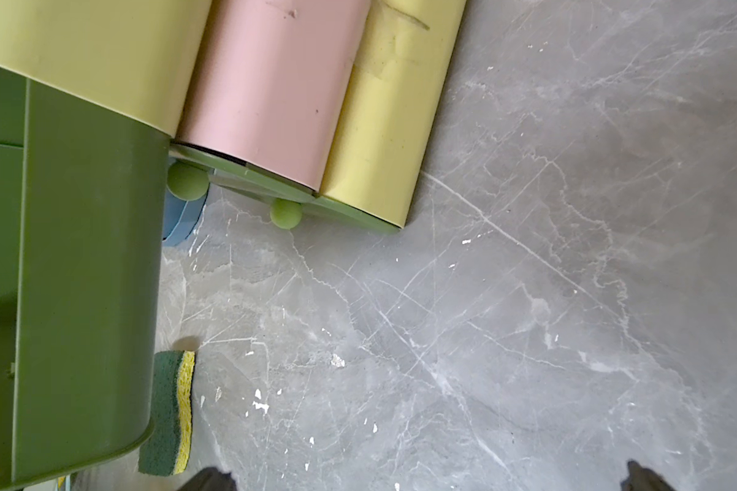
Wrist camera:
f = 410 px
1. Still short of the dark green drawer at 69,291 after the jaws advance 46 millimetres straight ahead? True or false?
True.
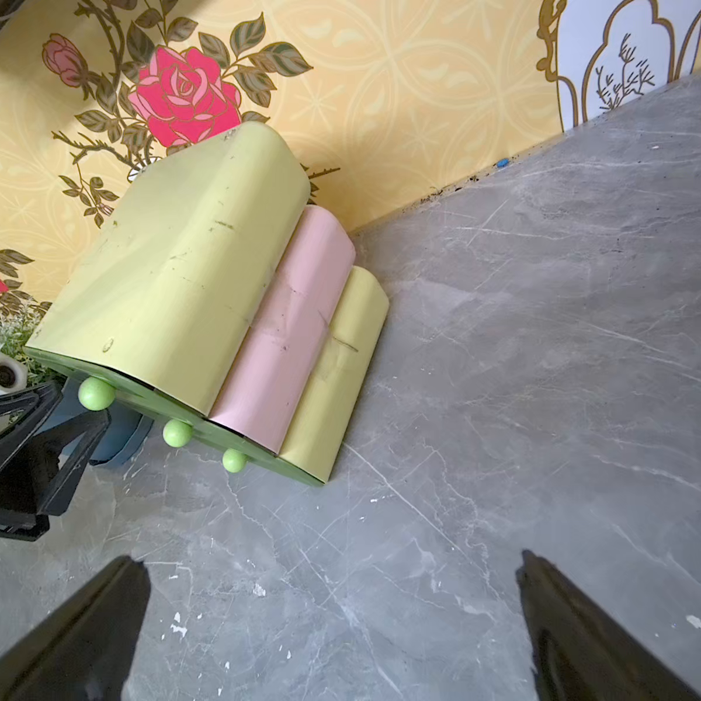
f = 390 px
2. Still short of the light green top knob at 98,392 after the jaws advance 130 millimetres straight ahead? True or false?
True.
